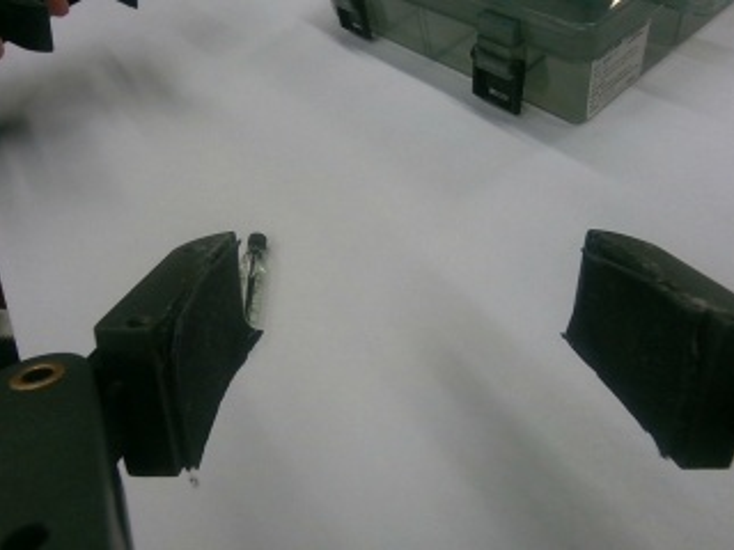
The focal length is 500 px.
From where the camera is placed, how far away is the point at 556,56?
0.192 metres

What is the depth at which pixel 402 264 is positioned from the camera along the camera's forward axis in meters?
0.194

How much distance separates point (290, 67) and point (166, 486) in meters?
0.241

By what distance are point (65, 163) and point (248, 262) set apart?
0.593ft

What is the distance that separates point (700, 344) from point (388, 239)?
0.462 feet

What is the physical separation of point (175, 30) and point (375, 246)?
292mm

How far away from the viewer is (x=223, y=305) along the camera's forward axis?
90mm

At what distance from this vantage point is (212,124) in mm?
289

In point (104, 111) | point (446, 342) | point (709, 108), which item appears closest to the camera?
point (446, 342)

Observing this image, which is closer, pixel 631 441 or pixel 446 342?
pixel 631 441

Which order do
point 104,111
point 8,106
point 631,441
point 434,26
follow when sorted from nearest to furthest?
point 631,441
point 434,26
point 104,111
point 8,106

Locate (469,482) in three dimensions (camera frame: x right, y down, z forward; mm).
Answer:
(29, 60, 142)

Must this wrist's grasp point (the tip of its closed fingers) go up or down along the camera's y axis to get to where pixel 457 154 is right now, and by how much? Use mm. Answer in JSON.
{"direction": "up", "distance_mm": 60}

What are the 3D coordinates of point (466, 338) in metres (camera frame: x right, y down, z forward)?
(0.034, 0.021, 0.169)

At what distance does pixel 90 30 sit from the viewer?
0.431m

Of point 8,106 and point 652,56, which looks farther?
point 8,106

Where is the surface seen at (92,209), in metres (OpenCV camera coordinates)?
(-0.150, -0.036, 0.273)

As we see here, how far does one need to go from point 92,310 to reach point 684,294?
23.2 centimetres

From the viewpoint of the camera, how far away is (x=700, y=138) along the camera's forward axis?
19.1 cm

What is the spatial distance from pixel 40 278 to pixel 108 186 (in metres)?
0.063

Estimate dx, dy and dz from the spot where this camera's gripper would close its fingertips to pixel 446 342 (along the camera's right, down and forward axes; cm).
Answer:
(1.7, 1.7, 5.8)

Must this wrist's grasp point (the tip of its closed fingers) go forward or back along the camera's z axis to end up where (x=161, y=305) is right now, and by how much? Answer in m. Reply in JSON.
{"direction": "back", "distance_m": 0.039}

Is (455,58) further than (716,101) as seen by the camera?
Yes

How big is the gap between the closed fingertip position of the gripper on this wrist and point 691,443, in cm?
5.8

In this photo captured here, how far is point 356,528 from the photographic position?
0.471 feet

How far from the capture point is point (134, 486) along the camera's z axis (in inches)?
6.72

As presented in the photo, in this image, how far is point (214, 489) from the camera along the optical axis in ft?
0.534
